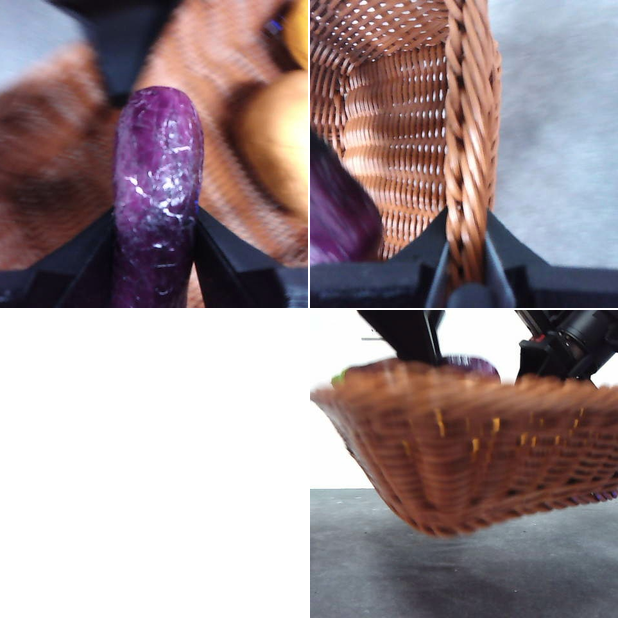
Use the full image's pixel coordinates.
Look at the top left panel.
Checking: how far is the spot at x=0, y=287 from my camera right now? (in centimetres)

Maybe 5.4 cm.

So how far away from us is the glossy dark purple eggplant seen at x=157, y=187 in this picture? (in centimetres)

9.0 cm.

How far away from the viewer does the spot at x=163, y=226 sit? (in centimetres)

9.2 cm from the camera.

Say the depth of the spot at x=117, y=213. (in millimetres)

Depth: 97 mm.

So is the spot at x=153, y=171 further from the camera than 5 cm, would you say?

yes

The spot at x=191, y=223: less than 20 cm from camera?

yes

